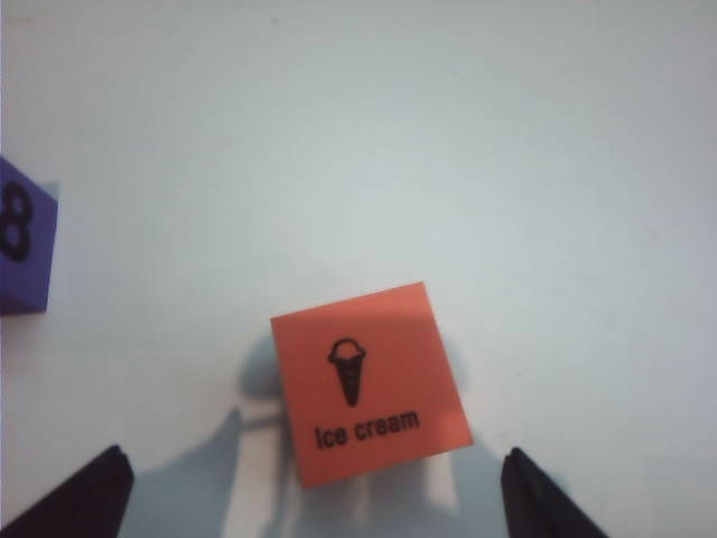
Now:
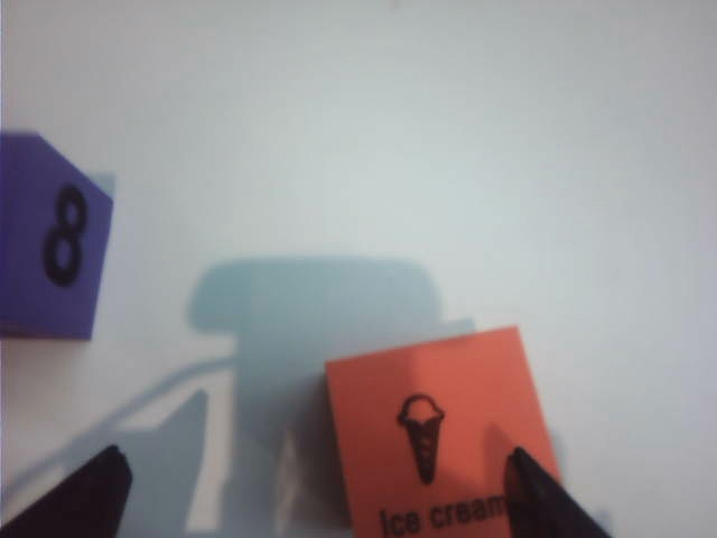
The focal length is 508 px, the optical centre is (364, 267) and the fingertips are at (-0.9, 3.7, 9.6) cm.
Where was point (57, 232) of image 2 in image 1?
[6, 218]
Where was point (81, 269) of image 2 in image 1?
[31, 251]
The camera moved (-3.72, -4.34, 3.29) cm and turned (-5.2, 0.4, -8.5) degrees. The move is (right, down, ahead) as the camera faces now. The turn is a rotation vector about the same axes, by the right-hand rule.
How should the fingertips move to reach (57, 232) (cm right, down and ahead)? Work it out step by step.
Match in image 1: (6, 218)
Lens distortion: small
Corrected for the turn = (6, 218) rotated by (5.2, -0.4, 8.5) degrees = (9, 117)
Disparity in y = 117 − 232 = -115 px
Pixels from centre = 117 − 267 = -150 px
Depth = (focal length × move down − pixels from centre × move ahead) ÷ disparity = (508 × (-4.34) − (-150) × 3.29) ÷ (-115) = (-2204.72 − (-493.5)) ÷ (-115) = -1711.22 ÷ (-115) = 14.9 cm
Right of the camera = (x − centre x) × depth ÷ focal length = (57 − 364) × 14.9 ÷ 508 = -9.0 cm
Down from the camera = (y − centre y) × depth ÷ focal length = (232 − 267) × 14.9 ÷ 508 = -1.0 cm
From the fingertips = (right, down, depth) − fingertips = (-9.0, -1.0, 14.9) − (-0.9, 3.7, 9.6) = (-8.1, -4.7, 5.3) cm
Is that point where the fingertips would close? no
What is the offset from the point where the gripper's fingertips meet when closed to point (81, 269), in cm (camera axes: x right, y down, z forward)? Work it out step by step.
Match in image 1: (31, 251)
Lens distortion: small
Corrected for the turn = (31, 251) rotated by (5.2, -0.4, 8.5) degrees = (32, 154)
Disparity in y = 154 − 269 = -115 px
Pixels from centre = 154 − 267 = -113 px
Depth = (focal length × move down − pixels from centre × move ahead) ÷ disparity = (508 × (-4.34) − (-113) × 3.29) ÷ (-115) = (-2204.72 − (-371.77)) ÷ (-115) = -1832.95 ÷ (-115) = 15.9 cm
Right of the camera = (x − centre x) × depth ÷ focal length = (81 − 364) × 15.9 ÷ 508 = -8.9 cm
Down from the camera = (y − centre y) × depth ÷ focal length = (269 − 267) × 15.9 ÷ 508 = 0.1 cm
From the fingertips = (right, down, depth) − fingertips = (-8.9, 0.1, 15.9) − (-0.9, 3.7, 9.6) = (-8.0, -3.6, 6.3) cm
Is that point where the fingertips would close? no
